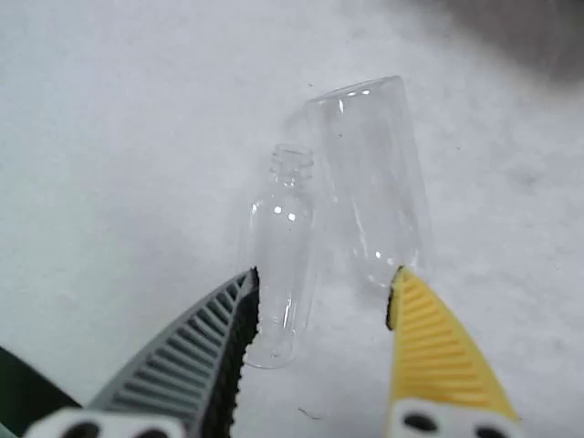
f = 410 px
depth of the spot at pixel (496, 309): 21.3 cm.
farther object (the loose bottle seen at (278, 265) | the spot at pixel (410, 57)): The loose bottle seen at (278, 265).
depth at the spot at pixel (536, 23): 17.5 cm.
